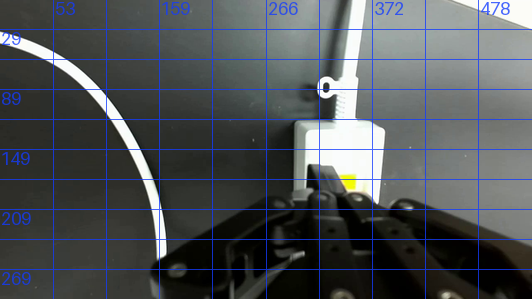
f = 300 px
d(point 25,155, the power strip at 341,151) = 21 centimetres
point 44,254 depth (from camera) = 23 centimetres
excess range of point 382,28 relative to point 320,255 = 12 centimetres
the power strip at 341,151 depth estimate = 19 centimetres
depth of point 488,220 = 26 centimetres
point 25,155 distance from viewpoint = 21 centimetres
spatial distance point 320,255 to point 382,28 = 18 centimetres
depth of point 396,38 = 21 centimetres
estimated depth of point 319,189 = 14 centimetres
